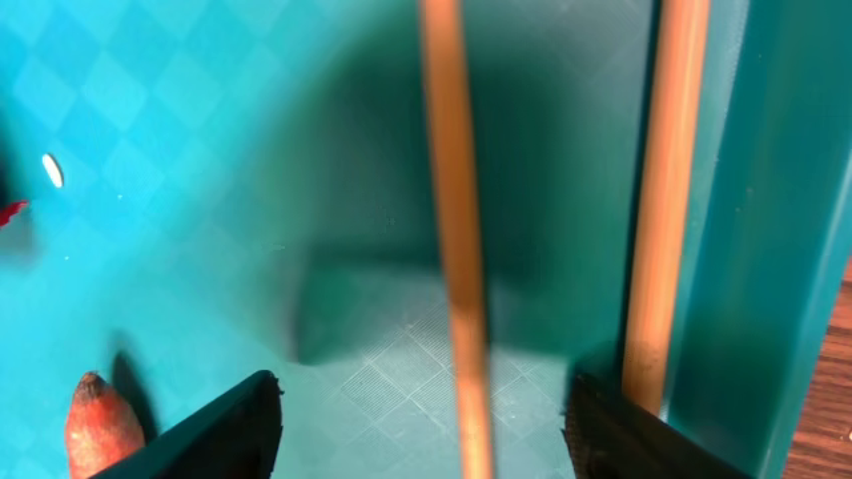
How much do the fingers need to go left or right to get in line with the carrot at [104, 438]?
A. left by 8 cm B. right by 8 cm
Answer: A. left by 8 cm
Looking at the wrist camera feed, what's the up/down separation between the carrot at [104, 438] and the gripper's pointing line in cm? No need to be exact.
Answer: Down by 2 cm.
